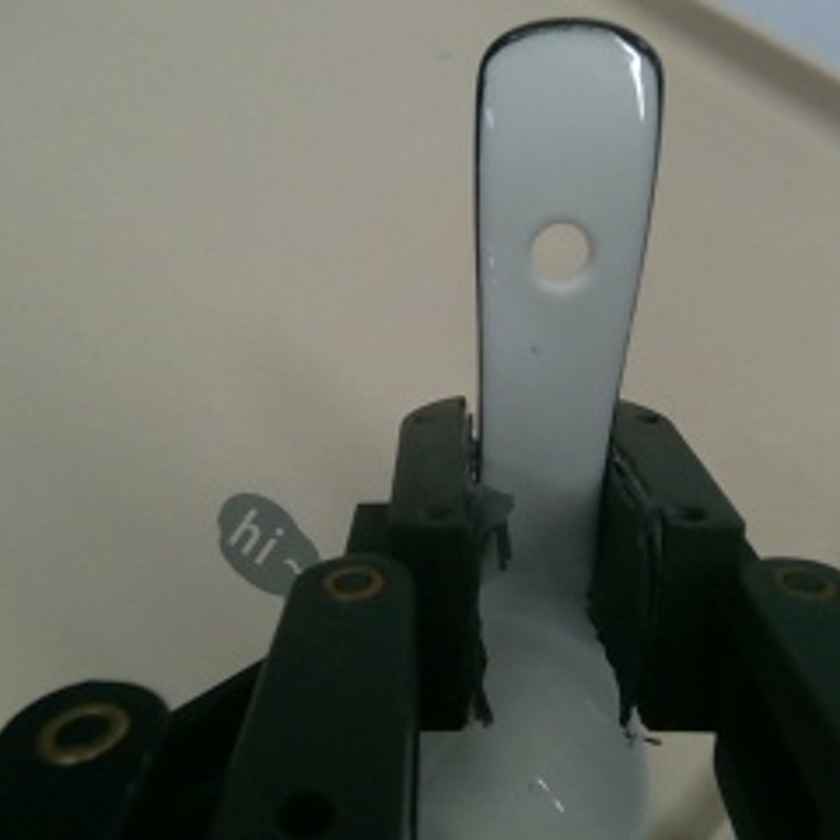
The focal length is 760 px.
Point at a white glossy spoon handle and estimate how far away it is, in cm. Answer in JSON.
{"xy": [572, 78], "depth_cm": 7.7}
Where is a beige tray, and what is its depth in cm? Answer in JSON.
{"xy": [103, 292], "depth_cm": 21.4}
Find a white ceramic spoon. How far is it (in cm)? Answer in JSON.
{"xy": [561, 148], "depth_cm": 8.0}
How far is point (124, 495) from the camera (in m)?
0.20
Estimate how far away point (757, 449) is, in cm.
17.6
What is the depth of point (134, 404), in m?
0.20
